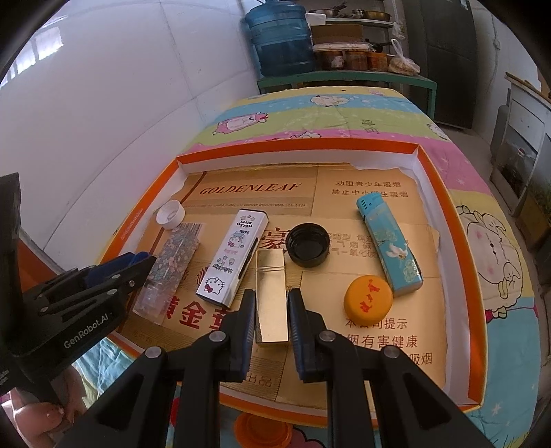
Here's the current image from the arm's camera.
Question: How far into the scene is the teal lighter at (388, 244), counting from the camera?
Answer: about 12.7 cm

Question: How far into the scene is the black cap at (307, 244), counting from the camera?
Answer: about 14.5 cm

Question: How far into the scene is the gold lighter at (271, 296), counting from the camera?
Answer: about 11.8 cm

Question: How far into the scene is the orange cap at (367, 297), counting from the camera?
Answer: about 11.0 cm

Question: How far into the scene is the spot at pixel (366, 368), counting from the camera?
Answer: about 6.3 cm

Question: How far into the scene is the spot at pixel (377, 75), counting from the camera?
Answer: about 59.4 cm

